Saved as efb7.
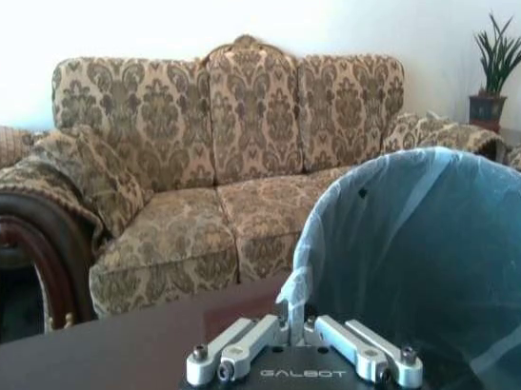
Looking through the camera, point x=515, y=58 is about 2.29 m away.
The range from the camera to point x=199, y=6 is 1.92 m.
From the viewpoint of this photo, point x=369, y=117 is 1.98 m away.
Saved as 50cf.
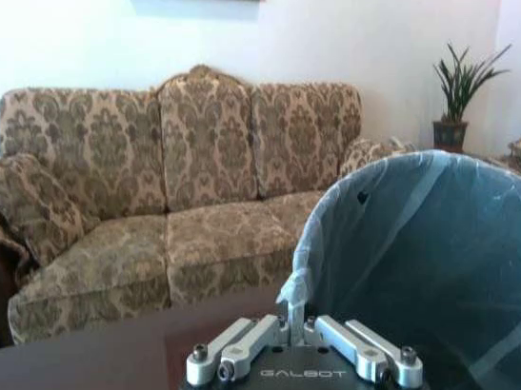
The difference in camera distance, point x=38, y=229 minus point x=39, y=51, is -0.57 m.
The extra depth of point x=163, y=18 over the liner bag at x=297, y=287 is 1.77 m.
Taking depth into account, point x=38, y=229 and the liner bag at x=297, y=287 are 1.39 m apart.
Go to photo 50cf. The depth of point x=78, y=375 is 0.71 m.
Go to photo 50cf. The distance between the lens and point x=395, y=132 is 2.59 m.
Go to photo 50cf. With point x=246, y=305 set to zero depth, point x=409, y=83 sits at 1.65 m.
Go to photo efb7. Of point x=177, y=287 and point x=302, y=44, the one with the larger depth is point x=302, y=44.
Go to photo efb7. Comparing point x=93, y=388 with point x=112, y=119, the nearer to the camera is point x=93, y=388.
